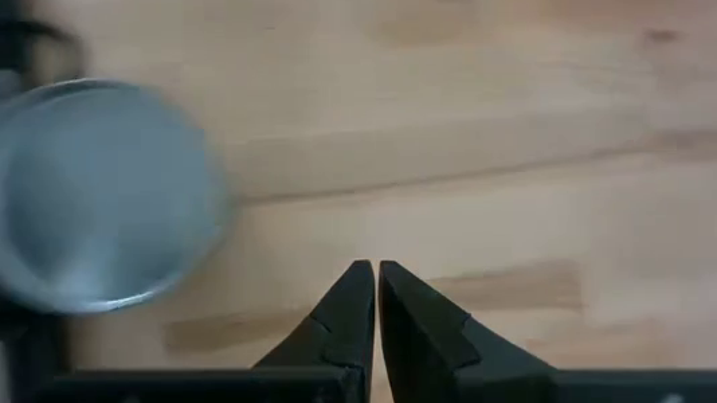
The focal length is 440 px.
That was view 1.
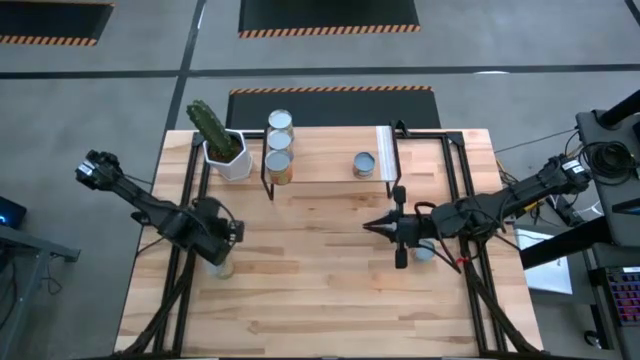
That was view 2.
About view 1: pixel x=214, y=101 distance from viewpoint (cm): 22.2
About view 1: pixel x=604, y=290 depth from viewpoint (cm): 27.1
